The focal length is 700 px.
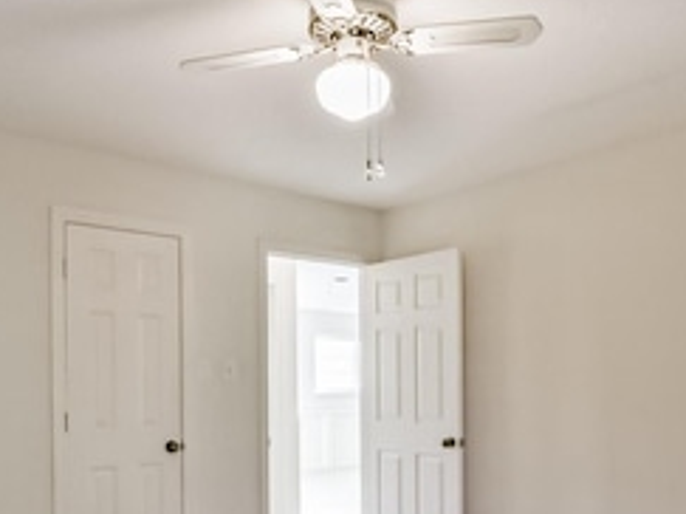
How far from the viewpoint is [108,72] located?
2.77 m

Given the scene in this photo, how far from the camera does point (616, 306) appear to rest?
349 cm

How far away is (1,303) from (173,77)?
52.9 inches

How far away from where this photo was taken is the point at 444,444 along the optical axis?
157 inches

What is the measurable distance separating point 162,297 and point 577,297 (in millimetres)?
2181

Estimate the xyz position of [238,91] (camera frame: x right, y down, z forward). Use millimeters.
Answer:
(-410, -612, 2944)

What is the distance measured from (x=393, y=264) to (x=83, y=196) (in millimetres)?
1874

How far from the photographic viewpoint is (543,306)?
3.82 metres

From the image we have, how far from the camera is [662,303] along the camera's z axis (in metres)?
3.31

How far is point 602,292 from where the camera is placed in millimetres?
3558

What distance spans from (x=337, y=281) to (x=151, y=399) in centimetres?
436

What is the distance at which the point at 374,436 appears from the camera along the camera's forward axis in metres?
4.40

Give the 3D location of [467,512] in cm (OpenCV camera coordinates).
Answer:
(75, 155, 400)

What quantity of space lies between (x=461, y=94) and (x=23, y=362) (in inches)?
89.9

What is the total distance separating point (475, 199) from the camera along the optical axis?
4271 millimetres

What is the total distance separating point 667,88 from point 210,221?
2.33 m

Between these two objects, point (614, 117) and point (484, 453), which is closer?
point (614, 117)

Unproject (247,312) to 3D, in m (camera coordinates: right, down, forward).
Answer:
(-0.55, 0.36, 4.04)

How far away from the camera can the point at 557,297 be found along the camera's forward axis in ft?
12.3
